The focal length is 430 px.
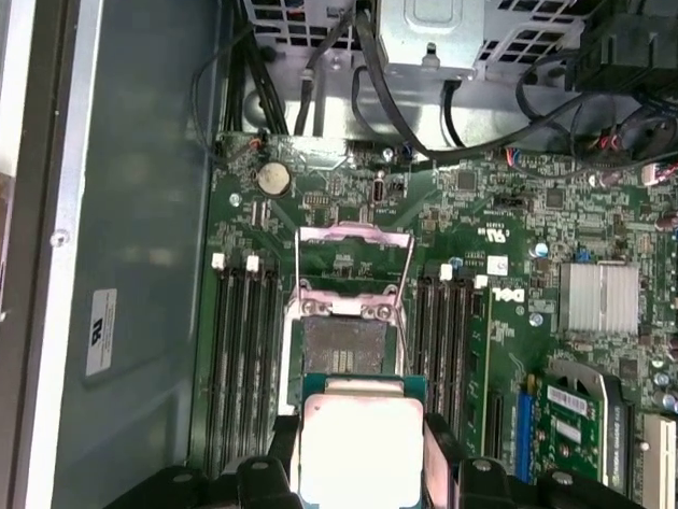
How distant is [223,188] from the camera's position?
0.270 meters

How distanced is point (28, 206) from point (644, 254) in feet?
1.062

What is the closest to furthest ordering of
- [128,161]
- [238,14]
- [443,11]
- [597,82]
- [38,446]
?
[38,446] < [128,161] < [443,11] < [597,82] < [238,14]

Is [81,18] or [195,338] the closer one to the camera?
[81,18]

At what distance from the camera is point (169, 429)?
0.778 ft

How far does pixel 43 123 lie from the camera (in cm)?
11.9

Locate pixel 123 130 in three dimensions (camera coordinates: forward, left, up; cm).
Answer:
(15.5, 7.9, 4.5)

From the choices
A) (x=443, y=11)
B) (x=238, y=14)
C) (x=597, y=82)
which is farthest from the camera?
(x=238, y=14)

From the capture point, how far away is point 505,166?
0.905ft

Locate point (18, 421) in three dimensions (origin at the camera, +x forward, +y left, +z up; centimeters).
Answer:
(11.3, 8.7, -4.5)

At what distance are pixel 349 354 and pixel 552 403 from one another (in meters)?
0.117

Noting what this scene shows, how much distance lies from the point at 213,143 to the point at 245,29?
0.235 ft

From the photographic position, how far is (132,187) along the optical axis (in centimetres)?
16.9

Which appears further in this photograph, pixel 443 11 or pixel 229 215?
pixel 229 215

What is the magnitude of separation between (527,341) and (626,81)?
0.509 feet

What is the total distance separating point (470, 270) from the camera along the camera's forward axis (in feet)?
0.840

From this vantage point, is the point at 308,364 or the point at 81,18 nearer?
the point at 81,18

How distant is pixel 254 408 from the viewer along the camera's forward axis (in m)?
0.260

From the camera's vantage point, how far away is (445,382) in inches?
10.33

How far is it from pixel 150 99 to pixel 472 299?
202 mm

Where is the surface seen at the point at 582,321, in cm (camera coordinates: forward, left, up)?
(25.8, -14.8, -4.1)

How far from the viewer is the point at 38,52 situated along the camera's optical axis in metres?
0.120

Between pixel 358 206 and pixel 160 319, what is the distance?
0.134 meters
